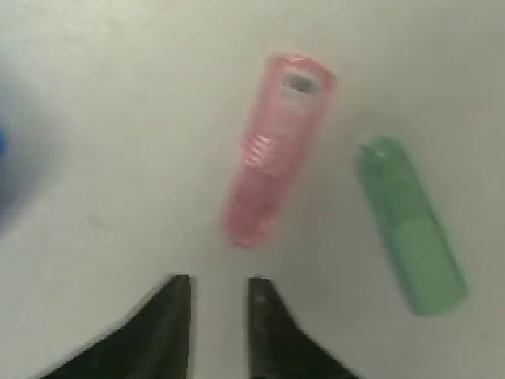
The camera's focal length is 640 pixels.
How long do you think the translucent pink capsule-shaped eraser near [292, 102] is (centimetres)?
Answer: The estimate for the length of the translucent pink capsule-shaped eraser near [292, 102] is 8.4 cm.
I need the width of the translucent pink capsule-shaped eraser near [292, 102]. [centimetres]
Answer: In reality, the translucent pink capsule-shaped eraser near [292, 102] is 2.8 cm wide.
How far off is the translucent pink capsule-shaped eraser near [292, 102] from whoever took this picture (centimetres)?
Answer: The range from the camera to the translucent pink capsule-shaped eraser near [292, 102] is 26.7 cm.
